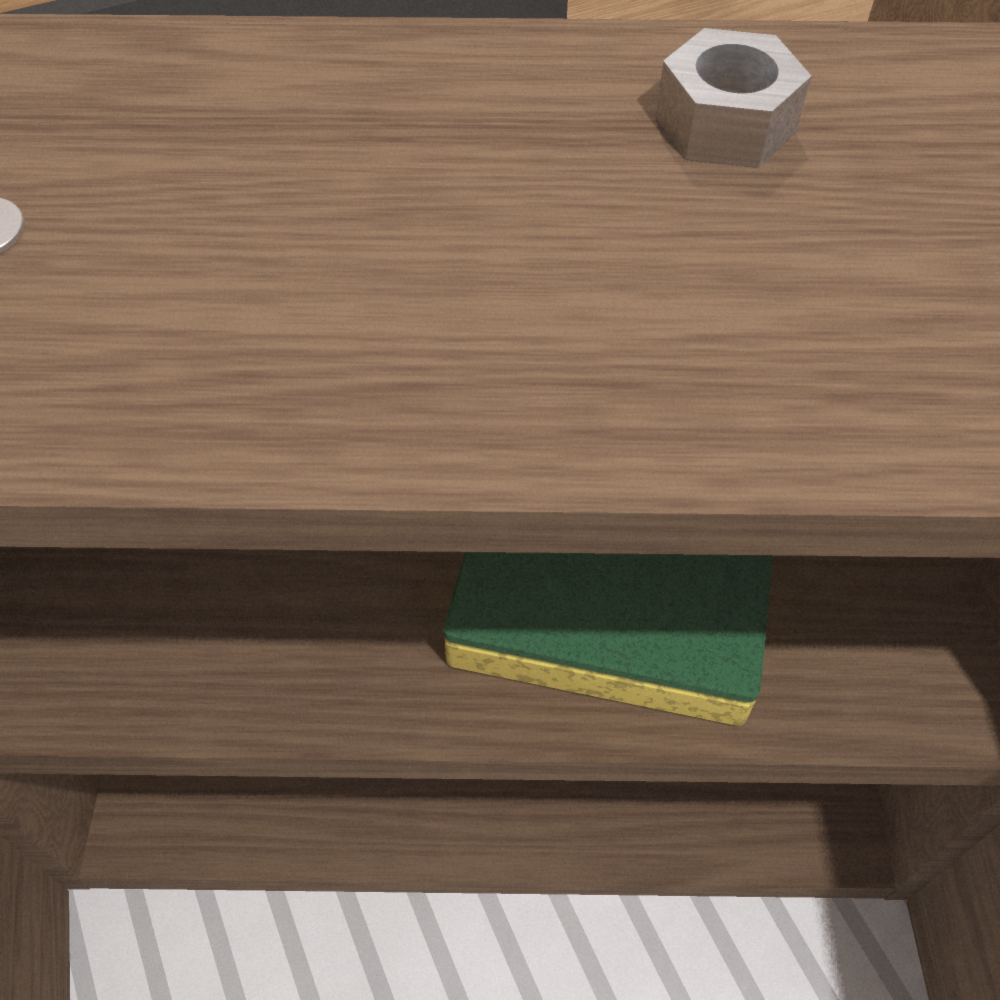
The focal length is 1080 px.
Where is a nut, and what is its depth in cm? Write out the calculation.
Location: (727, 115)
Endpoints: (659, 89), (803, 105)
Apparent size = sqrt((803 - 659)**2 + (105 - 89)**2) = 145 px
Physical size ~ 3.7 cm
Distance = focal length * physical size / apparent size = 1080 * 3.7 / 145 = 27.6 cm
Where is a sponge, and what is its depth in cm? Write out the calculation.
Location: (618, 626)
Endpoints: (448, 611), (764, 641)
Apparent size = sqrt((764 - 448)**2 + (641 - 611)**2) = 317 px
Physical size ~ 9.6 cm
Distance = focal length * physical size / apparent size = 1080 * 9.6 / 317 = 32.7 cm
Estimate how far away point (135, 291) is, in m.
0.25
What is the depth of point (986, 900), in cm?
38.0
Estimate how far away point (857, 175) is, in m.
0.28
